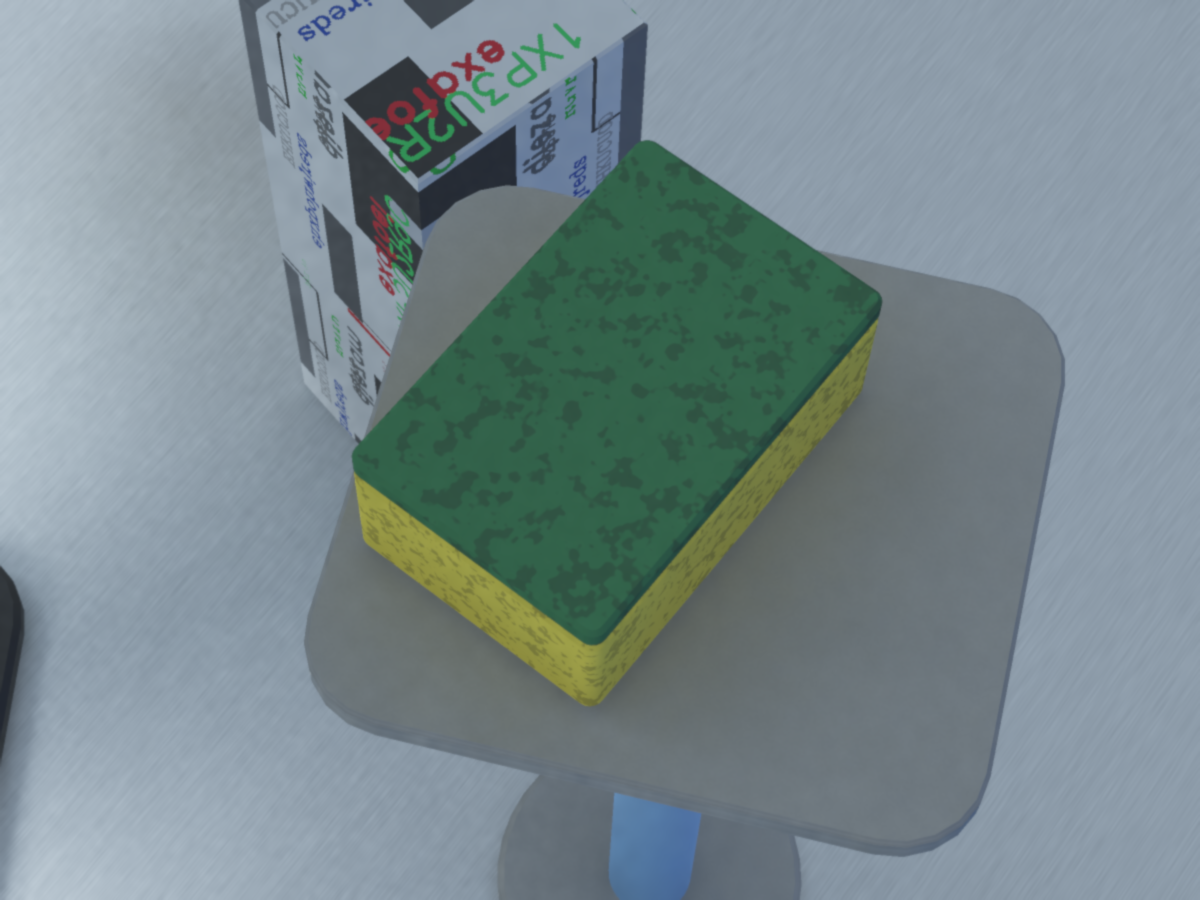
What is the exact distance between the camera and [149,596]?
0.815 metres

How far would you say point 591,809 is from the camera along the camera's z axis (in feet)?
2.559

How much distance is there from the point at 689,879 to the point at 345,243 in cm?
20.6

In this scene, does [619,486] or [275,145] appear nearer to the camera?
[619,486]

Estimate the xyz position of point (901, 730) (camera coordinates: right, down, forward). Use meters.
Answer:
(0.058, 0.054, 0.521)

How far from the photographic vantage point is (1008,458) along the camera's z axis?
0.547 metres

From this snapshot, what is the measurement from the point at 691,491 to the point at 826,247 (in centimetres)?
38.5

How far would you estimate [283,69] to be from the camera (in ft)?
2.188

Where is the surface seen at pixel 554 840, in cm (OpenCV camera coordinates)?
(-1.3, 11.3, 77.6)

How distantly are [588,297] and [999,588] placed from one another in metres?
0.101

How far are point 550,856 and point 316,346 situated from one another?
0.167 metres

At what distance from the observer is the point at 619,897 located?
76.7 centimetres

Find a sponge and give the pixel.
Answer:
[615,419]

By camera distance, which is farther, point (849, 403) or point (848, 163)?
point (848, 163)

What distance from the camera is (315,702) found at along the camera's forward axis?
0.801 m

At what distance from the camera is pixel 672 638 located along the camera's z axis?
1.732 ft

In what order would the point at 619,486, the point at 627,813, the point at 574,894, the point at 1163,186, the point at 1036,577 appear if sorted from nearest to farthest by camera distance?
the point at 619,486, the point at 627,813, the point at 574,894, the point at 1036,577, the point at 1163,186

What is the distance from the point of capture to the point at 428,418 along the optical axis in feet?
1.657
